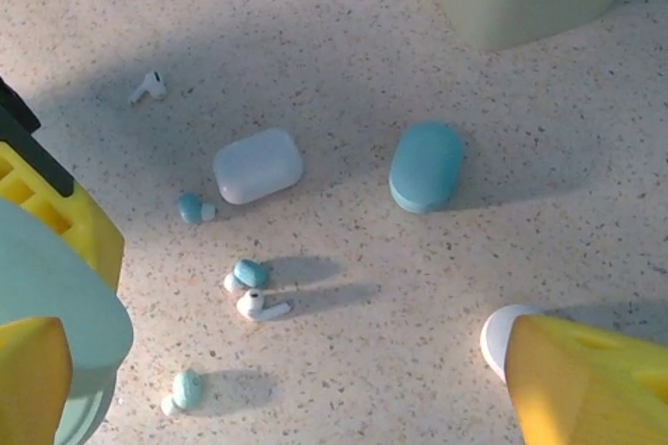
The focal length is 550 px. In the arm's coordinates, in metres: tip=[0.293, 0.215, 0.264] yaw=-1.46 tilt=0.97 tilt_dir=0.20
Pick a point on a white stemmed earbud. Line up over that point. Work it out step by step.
White stemmed earbud: pixel (250, 305)
Where the gripper would land: (345, 416)
Error right in the picture ≈ -0.052 m
Error up in the picture ≈ 0.061 m
Picture right, in the arm's axes = (cos(yaw), sin(yaw)) = (cos(-1.46), sin(-1.46)) = (0.111, -0.994)
Picture up, in the arm's axes = (-sin(yaw), cos(yaw)) = (0.994, 0.111)
Move = error right × picture right + error up × picture up = -0.052 × (0.111, -0.994) + 0.061 × (0.994, 0.111) = (0.055, 0.058) m
Goal = tip + move = (0.293, 0.215) + (0.055, 0.058) = (0.348, 0.273) m
Length of the move = √(0.055² + 0.058²) = 0.080 m
Already lined up (within 0.02 m)? 0.080 ≥ 0.02, so no
